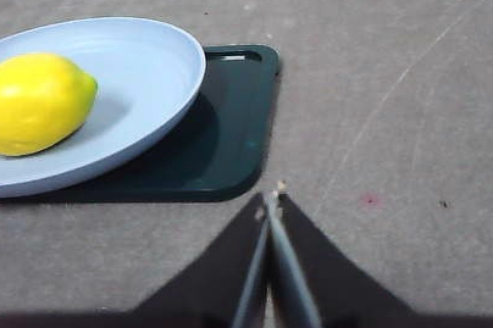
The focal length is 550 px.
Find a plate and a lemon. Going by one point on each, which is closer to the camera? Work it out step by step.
Plate: at (144, 71), depth ~ 39.7 cm
Lemon: at (26, 104), depth ~ 31.0 cm
Comparison: 31.0 < 39.7
Closer: lemon
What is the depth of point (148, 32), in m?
0.42
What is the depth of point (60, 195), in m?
0.31
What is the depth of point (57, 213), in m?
0.31
